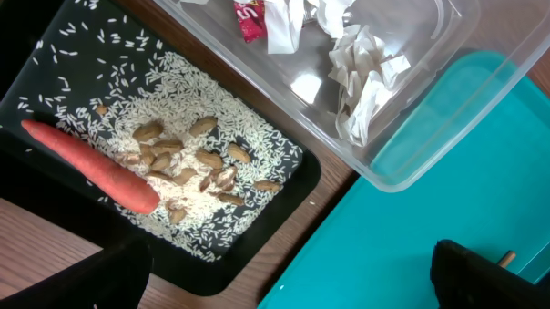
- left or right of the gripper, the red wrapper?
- Left
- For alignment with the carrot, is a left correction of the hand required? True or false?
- True
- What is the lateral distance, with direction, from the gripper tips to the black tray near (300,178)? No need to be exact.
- Right by 1 cm
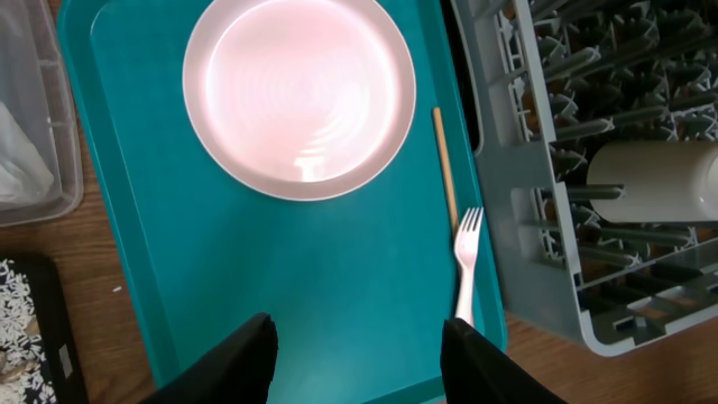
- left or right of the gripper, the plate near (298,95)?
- Left
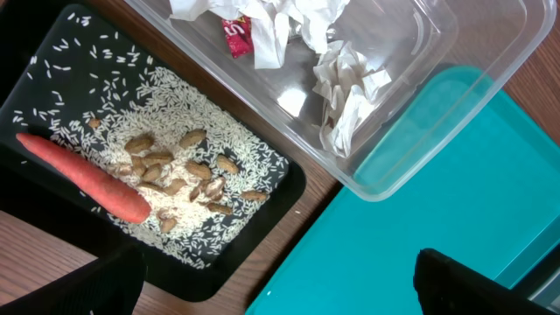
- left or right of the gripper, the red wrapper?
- Left
